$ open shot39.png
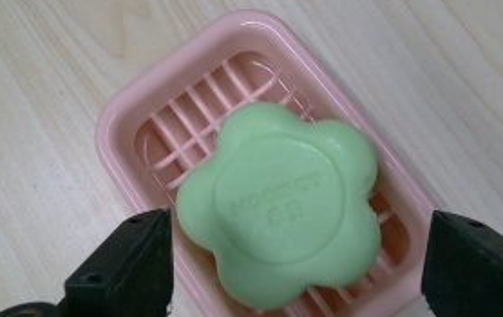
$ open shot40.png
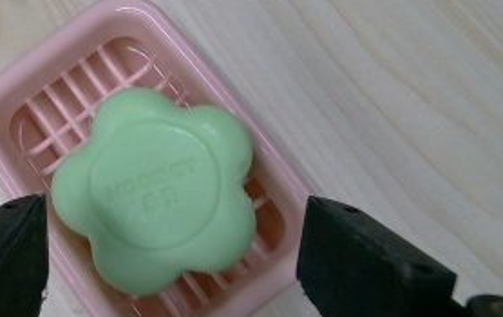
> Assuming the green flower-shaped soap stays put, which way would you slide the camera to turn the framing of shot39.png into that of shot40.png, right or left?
right
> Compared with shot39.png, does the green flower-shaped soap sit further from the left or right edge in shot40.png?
right
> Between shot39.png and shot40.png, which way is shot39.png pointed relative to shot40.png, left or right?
left
